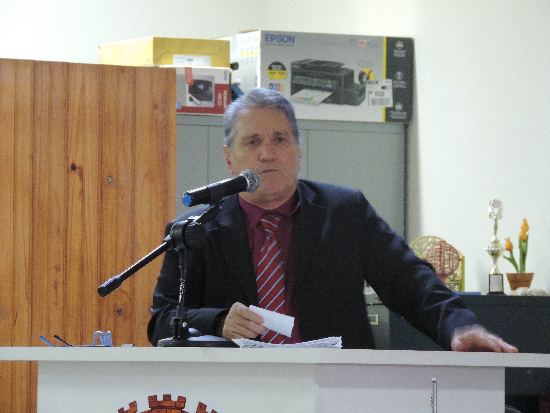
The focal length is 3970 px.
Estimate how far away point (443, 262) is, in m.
12.723
